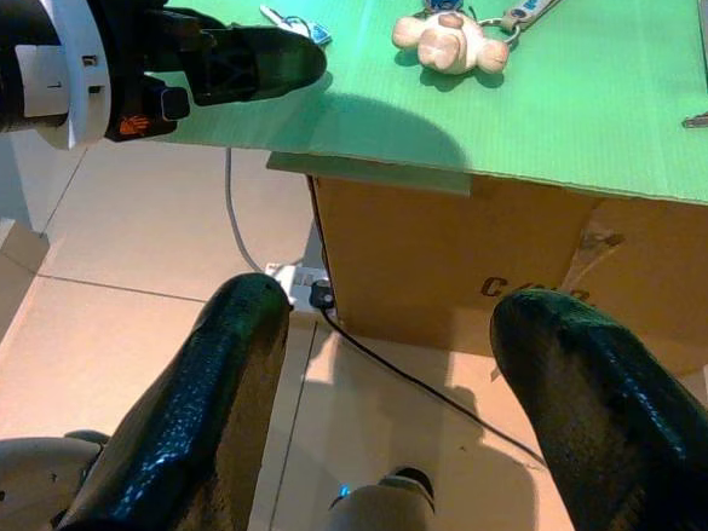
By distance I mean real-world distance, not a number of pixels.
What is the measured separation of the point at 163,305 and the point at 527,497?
0.64 meters

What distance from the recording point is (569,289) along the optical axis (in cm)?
48.5

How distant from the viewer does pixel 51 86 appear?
15.4 centimetres

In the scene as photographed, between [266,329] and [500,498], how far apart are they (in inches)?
27.61

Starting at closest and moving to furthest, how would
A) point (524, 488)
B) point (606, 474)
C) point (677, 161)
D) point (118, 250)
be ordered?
point (606, 474) → point (677, 161) → point (524, 488) → point (118, 250)

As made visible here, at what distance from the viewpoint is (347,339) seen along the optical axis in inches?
30.65

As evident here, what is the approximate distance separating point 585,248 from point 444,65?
253 mm

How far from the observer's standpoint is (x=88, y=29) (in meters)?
0.15

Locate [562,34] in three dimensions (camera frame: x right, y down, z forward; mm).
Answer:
(112, -125, 257)

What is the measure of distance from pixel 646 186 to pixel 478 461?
580 mm

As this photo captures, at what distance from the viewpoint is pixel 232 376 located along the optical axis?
0.07m

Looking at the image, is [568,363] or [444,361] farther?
[444,361]

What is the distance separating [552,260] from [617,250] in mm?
55

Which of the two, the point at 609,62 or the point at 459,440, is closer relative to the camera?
the point at 609,62

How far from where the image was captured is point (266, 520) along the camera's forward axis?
0.68m

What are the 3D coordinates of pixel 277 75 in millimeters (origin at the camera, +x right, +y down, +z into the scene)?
(-32, -80, 202)

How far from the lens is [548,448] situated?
3.36 inches

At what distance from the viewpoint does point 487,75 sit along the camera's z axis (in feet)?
0.80

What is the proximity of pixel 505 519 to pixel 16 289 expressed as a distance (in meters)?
0.87

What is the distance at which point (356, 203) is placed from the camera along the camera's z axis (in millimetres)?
415

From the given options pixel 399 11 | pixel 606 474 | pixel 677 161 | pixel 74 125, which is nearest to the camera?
pixel 606 474

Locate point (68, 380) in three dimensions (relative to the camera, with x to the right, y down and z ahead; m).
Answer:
(-0.463, 0.186, 0.783)
